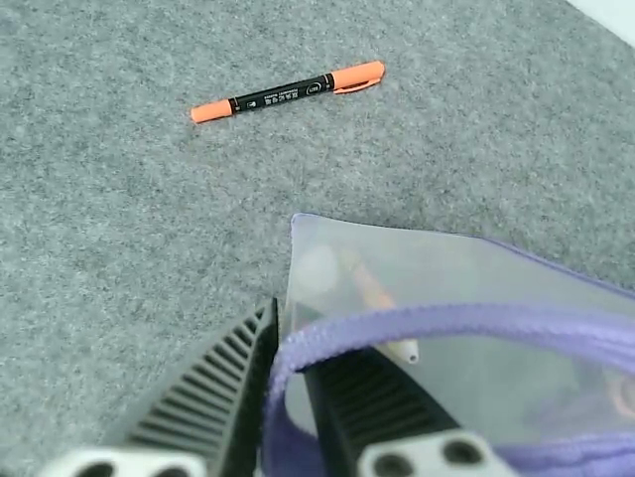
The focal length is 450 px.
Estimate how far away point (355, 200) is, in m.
0.310
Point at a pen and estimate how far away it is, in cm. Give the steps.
Position in the image: (353, 79)
Opposite edges: (193, 119), (384, 71)
Size in the image = √((384 - 193)² + (119 - 71)²) = 197 px
Physical size ≈ 14.1 cm
Depth = focal length · physical size / size in the image = 450 · 14.1 / 197 = 32.2 cm
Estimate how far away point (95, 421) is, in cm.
24.9
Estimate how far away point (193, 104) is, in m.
0.300
